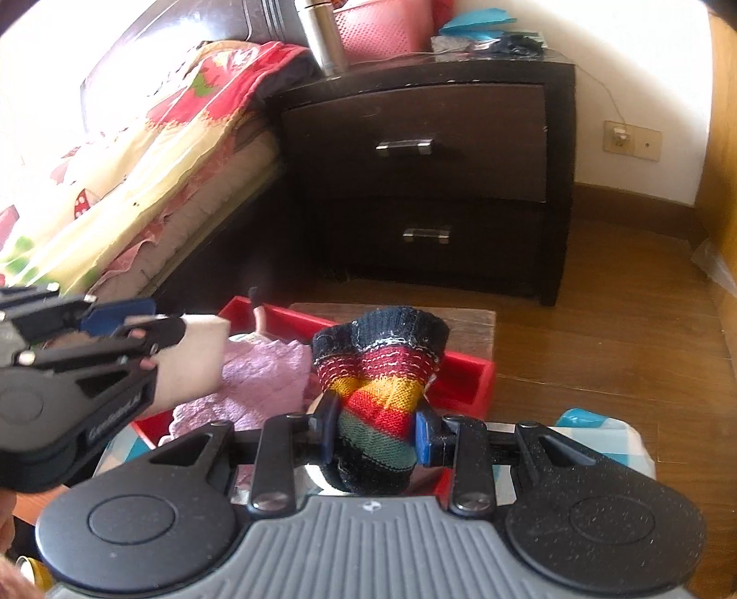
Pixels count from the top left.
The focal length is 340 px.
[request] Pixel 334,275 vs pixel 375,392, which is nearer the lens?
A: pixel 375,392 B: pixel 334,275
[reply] A
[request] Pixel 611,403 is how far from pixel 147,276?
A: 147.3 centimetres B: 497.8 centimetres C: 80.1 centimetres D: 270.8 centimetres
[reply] C
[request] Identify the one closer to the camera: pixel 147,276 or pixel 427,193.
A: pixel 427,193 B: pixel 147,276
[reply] B
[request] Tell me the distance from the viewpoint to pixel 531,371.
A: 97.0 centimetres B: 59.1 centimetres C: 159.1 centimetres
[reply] B
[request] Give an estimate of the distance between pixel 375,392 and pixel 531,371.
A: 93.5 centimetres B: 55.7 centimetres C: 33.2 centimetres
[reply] B
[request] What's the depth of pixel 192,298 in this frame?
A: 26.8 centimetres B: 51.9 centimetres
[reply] B
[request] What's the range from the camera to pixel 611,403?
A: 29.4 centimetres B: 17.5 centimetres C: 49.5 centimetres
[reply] C
